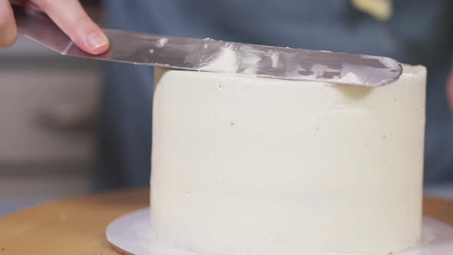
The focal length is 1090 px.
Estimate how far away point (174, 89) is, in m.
0.676
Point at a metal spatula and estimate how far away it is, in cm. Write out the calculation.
Location: (216, 52)
Endpoints: (20, 31), (398, 77)
Size in pixels = sqrt((398 - 20)^2 + (77 - 31)^2) = 381 px
True size: about 23.0 cm
Depth = focal length * true size / size in pixels = 1090 * 23.0 / 381 = 65.8 cm
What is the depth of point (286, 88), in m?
0.639
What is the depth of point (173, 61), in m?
0.676
